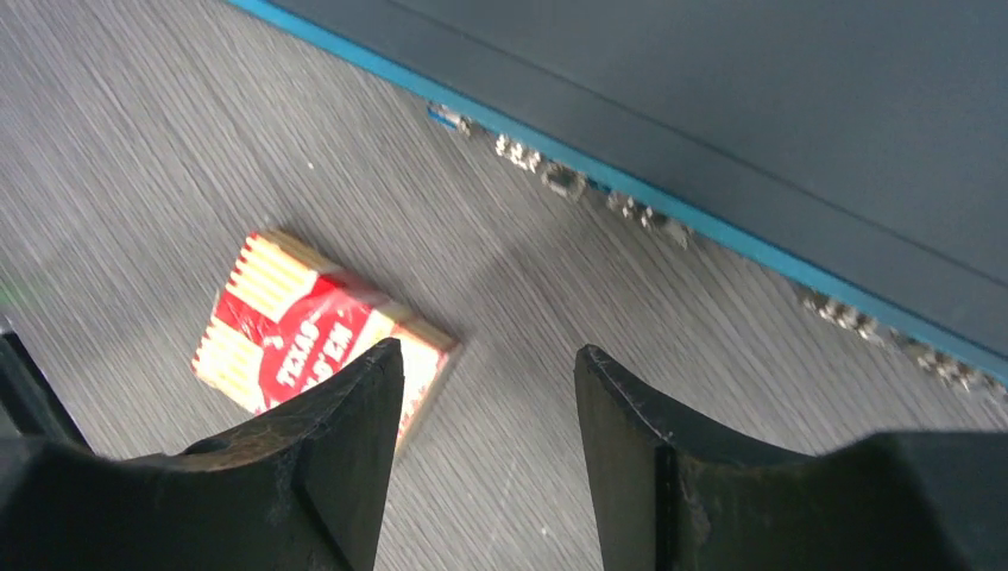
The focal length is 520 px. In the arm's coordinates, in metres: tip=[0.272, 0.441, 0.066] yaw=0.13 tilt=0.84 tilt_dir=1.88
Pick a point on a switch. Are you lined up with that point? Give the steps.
Switch: at (713, 83)
Where the gripper would land, going straight down: (514, 332)
Error right in the image ≈ 0.061 m
Error up in the image ≈ 0.074 m
Image right, in the arm's axes = (cos(yaw), sin(yaw)) = (cos(0.13), sin(0.13)) = (0.992, 0.130)
Image up, in the arm's axes = (-sin(yaw), cos(yaw)) = (-0.130, 0.992)
Move = error right × image right + error up × image up = 0.061 × (0.992, 0.130) + 0.074 × (-0.130, 0.992) = (0.051, 0.081) m
Goal = tip + move = (0.272, 0.441) + (0.051, 0.081) = (0.323, 0.522) m
Length of the move = √(0.051² + 0.081²) = 0.096 m
Lined up (within 0.02 m)? 0.096 ≥ 0.02, so no
